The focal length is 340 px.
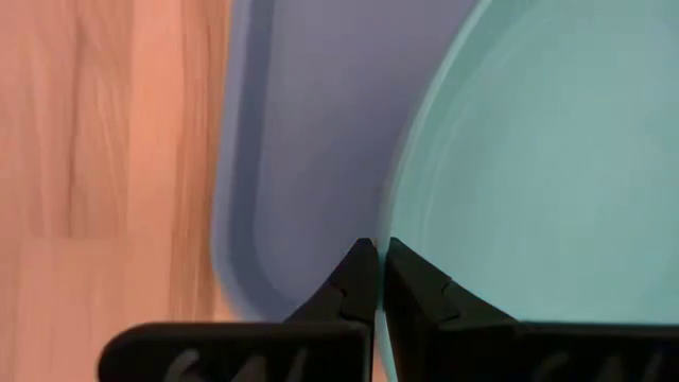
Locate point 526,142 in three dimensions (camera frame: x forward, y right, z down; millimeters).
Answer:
(122, 66, -18)

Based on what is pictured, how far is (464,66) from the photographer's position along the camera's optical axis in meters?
0.113

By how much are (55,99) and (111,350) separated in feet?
0.636

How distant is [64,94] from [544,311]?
24.4 cm

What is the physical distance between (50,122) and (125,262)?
8.0 centimetres

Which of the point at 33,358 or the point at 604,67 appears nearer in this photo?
the point at 604,67

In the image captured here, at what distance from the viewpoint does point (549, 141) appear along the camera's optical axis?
123 mm

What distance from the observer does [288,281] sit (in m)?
0.197

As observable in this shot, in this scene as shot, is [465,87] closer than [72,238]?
Yes

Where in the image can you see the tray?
(309, 127)

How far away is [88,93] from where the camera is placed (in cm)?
17.6

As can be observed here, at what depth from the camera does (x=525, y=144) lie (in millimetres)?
122

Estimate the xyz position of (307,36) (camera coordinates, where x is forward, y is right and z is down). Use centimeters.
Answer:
(19.2, -2.0, -8.8)

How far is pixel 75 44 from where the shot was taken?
0.569ft

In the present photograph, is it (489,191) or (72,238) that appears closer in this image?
(489,191)

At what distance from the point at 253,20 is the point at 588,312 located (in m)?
0.209

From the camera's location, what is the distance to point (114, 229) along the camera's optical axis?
0.180m

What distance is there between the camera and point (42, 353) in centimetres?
17.2
